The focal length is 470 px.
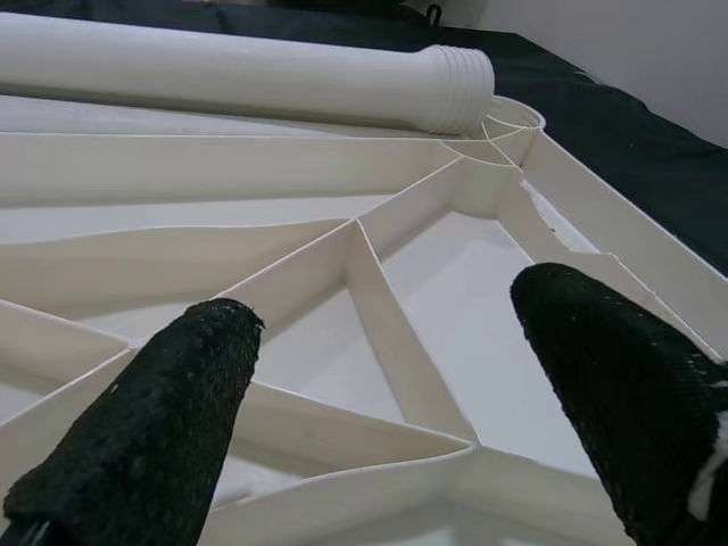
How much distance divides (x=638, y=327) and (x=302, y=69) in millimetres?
283

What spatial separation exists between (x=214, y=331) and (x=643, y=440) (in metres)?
0.068

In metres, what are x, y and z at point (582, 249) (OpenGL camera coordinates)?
(0.138, 0.014, -0.304)

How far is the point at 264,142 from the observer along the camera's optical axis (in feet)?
0.866

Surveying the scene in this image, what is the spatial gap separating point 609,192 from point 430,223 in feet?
0.420

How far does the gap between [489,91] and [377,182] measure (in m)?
0.101

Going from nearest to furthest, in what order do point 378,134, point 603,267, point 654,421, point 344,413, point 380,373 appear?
1. point 654,421
2. point 344,413
3. point 380,373
4. point 603,267
5. point 378,134

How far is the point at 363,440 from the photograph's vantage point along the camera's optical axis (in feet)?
0.481

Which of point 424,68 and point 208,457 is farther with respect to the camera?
point 424,68

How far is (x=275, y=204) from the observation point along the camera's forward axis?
0.900ft

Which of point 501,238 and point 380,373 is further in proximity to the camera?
point 501,238

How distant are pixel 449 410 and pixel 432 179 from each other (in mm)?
159

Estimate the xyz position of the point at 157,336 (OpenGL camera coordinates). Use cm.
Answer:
(-3.6, -1.1, -7.7)

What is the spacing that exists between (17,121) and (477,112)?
27.5 centimetres

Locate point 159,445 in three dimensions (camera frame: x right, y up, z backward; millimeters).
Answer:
(-28, -23, -60)

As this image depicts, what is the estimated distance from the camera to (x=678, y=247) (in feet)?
0.880

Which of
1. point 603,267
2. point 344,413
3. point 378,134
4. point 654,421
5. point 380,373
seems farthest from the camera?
point 378,134

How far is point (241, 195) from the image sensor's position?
270 millimetres

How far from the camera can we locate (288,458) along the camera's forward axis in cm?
15.2

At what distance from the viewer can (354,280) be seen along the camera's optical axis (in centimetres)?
22.2

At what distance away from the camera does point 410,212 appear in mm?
272

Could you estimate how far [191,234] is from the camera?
19.8 centimetres

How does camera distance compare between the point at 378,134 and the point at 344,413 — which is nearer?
the point at 344,413
